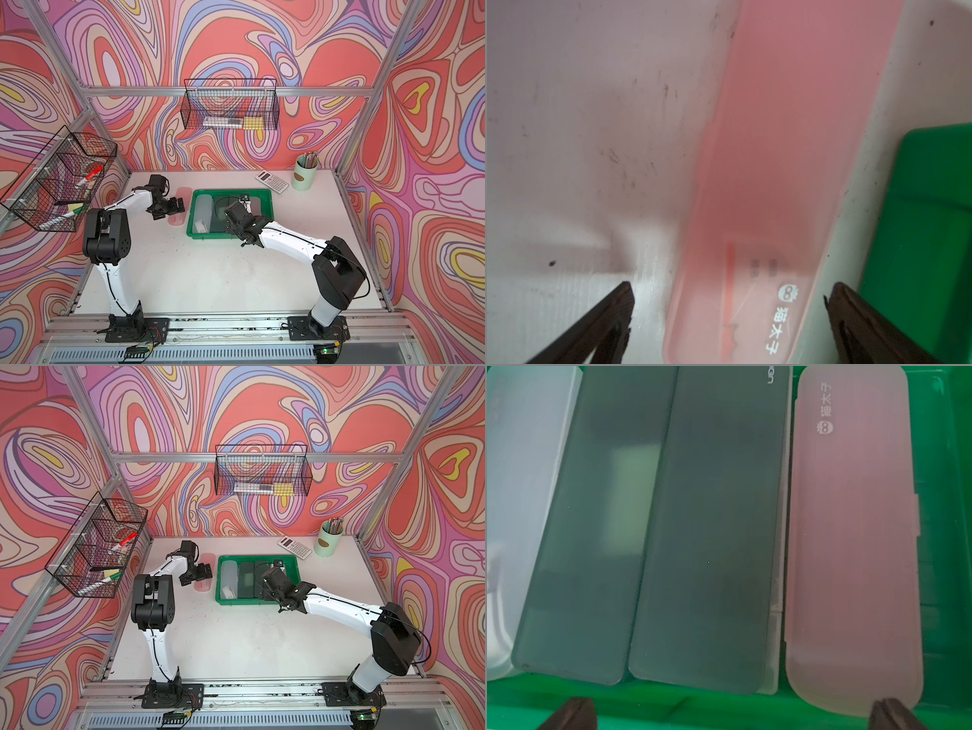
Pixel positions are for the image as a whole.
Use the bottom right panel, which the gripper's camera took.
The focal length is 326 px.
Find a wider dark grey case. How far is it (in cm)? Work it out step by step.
Position in the image: (711, 515)
Edges: (651, 508), (786, 515)
Size in the image = √((786 - 651)² + (515 - 508)²) = 135 px
Physical size ≈ 8.2 cm
Depth = focal length · physical size / size in the image = 326 · 8.2 / 135 = 19.8 cm
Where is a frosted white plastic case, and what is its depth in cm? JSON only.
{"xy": [500, 504], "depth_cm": 22.1}
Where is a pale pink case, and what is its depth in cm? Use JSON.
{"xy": [853, 525], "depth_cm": 20.6}
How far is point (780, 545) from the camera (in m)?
0.19
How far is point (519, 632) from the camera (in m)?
0.19
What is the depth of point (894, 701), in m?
0.10
